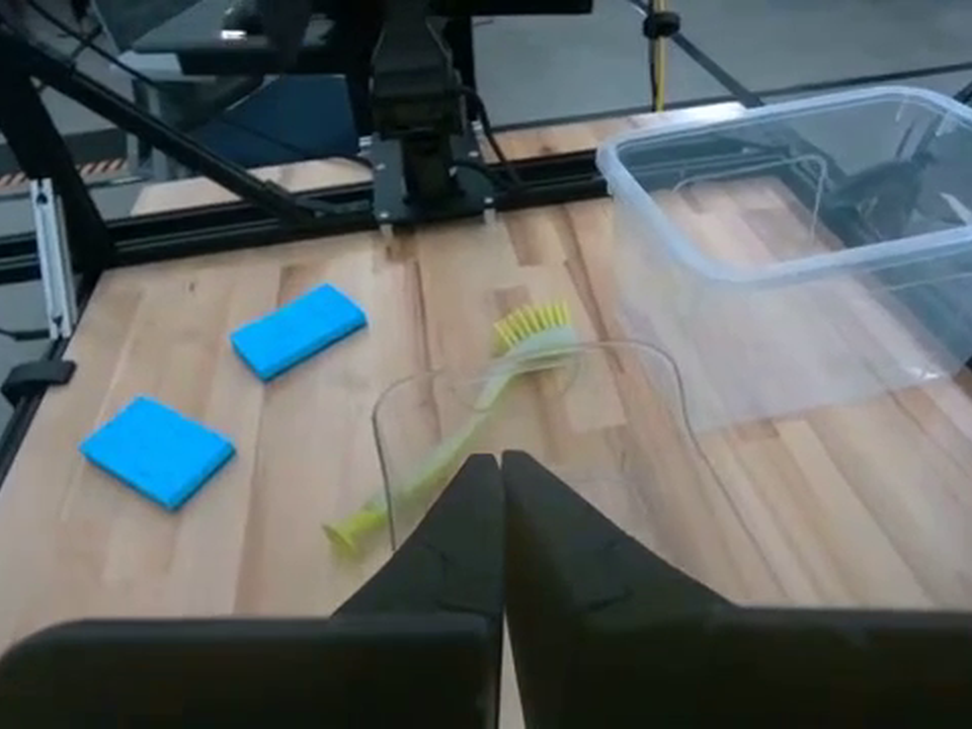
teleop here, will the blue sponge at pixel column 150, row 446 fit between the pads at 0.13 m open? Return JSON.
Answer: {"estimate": true}
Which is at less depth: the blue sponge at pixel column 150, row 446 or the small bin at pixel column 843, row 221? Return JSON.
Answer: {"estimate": "blue sponge"}
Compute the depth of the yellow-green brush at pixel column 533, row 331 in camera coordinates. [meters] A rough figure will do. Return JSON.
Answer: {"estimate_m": 0.51}
